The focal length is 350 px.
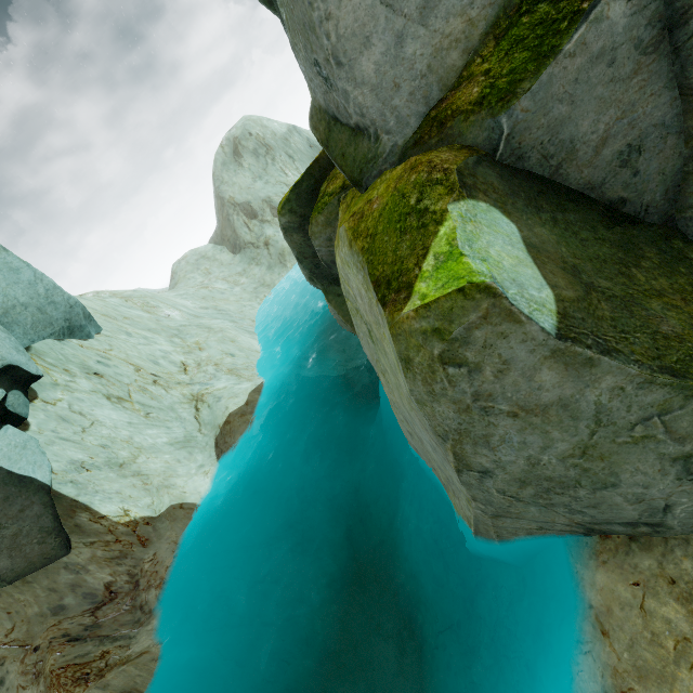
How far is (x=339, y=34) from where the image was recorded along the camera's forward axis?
4.68 m

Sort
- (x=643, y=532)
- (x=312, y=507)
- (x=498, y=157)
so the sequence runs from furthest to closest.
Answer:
(x=312, y=507) → (x=643, y=532) → (x=498, y=157)

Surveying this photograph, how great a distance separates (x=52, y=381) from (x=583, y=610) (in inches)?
775

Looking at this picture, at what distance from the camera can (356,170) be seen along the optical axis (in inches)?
234

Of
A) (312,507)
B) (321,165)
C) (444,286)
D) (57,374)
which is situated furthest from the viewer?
(57,374)

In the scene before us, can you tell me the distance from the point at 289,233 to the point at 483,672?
12.2 meters

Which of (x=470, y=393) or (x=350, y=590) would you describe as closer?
(x=470, y=393)

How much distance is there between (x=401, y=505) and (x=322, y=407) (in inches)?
323

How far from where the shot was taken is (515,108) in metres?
4.05

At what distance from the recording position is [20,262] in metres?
15.9

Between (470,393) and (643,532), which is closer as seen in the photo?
(470,393)

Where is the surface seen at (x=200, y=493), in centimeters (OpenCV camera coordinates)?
(-634, 639, 1509)

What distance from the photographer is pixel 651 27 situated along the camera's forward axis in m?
3.74

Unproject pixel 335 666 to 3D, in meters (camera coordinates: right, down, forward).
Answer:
(-0.38, 10.57, 11.45)

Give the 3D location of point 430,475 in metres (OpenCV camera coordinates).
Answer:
(2.42, 3.73, 9.98)

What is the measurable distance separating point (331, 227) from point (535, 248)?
225 inches

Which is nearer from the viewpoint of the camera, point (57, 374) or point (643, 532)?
point (643, 532)

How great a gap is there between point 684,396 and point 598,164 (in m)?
2.99

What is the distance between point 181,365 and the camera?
65.5ft

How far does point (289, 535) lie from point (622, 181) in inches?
577

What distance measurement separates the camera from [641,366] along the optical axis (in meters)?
3.74

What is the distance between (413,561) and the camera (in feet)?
34.9

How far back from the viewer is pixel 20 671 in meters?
9.88
